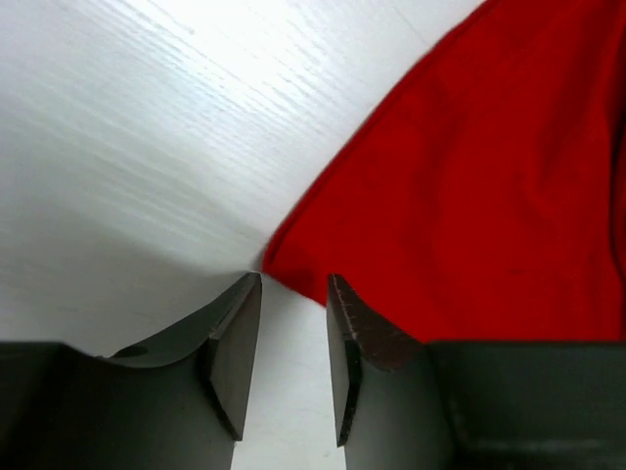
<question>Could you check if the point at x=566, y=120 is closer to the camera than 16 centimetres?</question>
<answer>No.</answer>
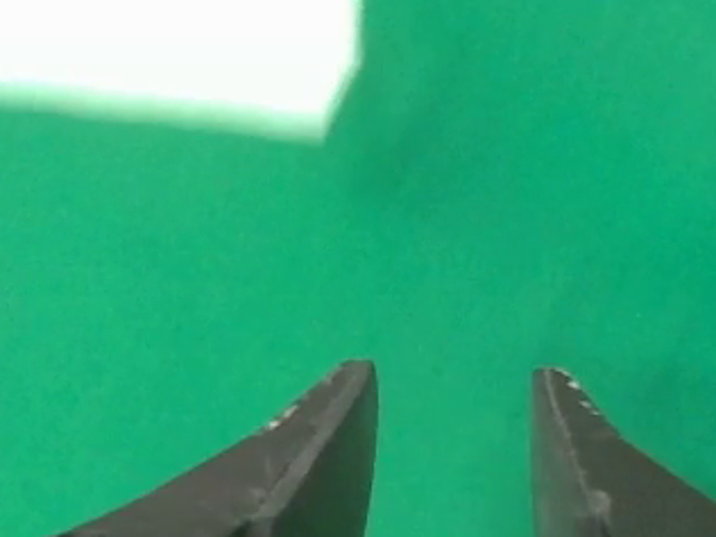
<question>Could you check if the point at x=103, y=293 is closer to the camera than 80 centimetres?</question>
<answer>Yes.</answer>
